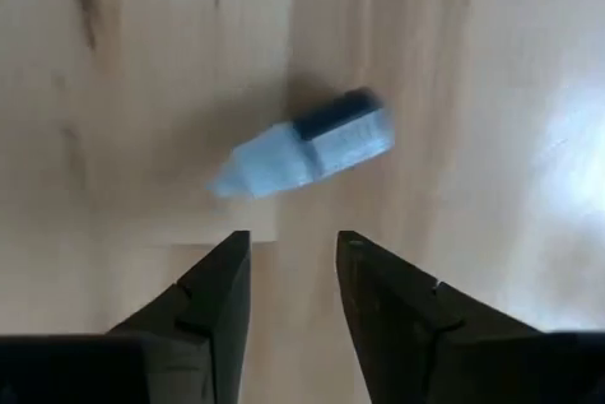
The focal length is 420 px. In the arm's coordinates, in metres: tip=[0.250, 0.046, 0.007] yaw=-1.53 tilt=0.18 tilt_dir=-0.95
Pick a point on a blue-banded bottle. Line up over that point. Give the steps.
Blue-banded bottle: pixel (310, 152)
Spot straight below the gripper: (283, 220)
Gap right in the picture: about 0.002 m
Gap up in the picture: about 0.025 m
Picture right, in the arm's axes = (cos(yaw), sin(yaw)) = (cos(-1.53), sin(-1.53)) = (0.041, -0.999)
Picture up, in the arm's axes = (-sin(yaw), cos(yaw)) = (0.999, 0.041)
Move = gap right * picture right + gap up * picture up = 0.002 * (0.041, -0.999) + 0.025 * (0.999, 0.041) = (0.025, -0.001) m
New position = tip + move = (0.250, 0.046) + (0.025, -0.001) = (0.275, 0.045) m
Length of the move = sqrt(0.025^2 + (-0.001)^2) = 0.025 m
Lined up before moving (within 0.02 m)? 0.025 >= 0.02, so no
